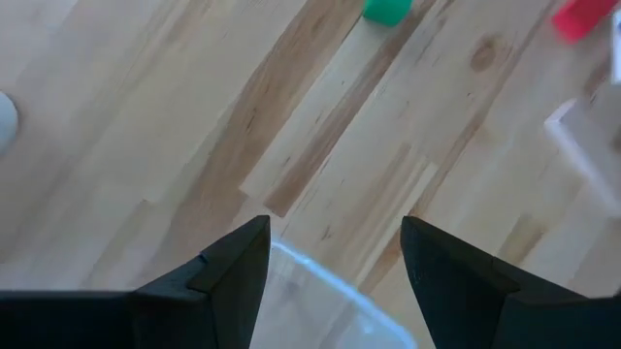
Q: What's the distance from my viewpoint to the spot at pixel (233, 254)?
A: Maybe 7.5 cm.
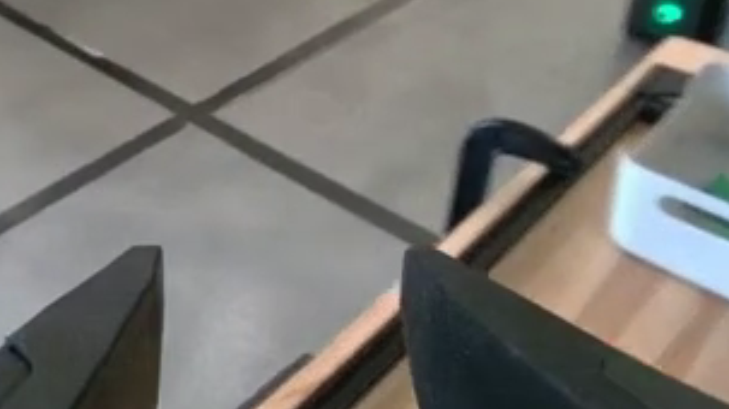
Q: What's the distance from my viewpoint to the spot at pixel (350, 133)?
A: Maybe 234.3 cm.
